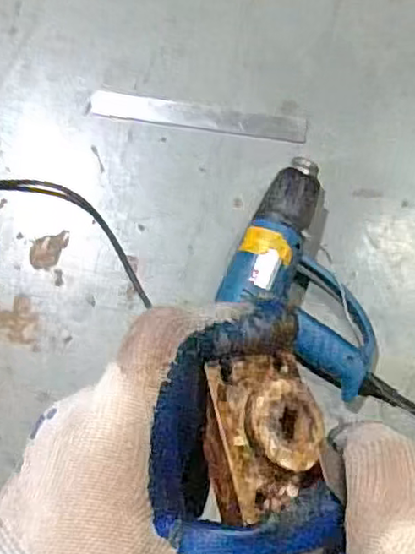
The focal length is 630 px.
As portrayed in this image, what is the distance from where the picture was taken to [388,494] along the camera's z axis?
0.20m

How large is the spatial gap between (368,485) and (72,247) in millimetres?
619

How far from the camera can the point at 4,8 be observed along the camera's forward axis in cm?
84.1

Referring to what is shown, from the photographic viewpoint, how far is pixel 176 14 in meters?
0.85

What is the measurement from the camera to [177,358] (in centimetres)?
19.7

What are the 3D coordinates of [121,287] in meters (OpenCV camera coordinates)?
(-0.103, 0.013, 0.760)

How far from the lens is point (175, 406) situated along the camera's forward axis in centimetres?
19.6

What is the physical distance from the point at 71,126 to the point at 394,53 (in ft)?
1.37

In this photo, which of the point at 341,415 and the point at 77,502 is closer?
the point at 77,502

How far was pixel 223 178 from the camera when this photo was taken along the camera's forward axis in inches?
31.00

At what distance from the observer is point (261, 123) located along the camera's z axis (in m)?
0.80

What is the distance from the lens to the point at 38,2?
843mm

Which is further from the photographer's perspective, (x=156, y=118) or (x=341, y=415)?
(x=156, y=118)

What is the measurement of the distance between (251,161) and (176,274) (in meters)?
0.17

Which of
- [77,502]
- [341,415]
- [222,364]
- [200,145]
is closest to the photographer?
[77,502]

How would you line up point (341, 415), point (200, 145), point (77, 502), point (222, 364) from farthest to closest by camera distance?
1. point (200, 145)
2. point (341, 415)
3. point (222, 364)
4. point (77, 502)

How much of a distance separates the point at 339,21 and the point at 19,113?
42.5 centimetres

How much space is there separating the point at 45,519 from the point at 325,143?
684 millimetres

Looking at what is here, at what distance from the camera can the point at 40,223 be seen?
0.78m

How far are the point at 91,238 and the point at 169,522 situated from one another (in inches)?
23.81

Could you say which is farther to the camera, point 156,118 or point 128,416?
point 156,118

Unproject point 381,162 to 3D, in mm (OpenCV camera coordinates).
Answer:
(214, -140, 783)

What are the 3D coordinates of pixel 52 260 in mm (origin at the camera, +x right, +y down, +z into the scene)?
(-185, -19, 767)
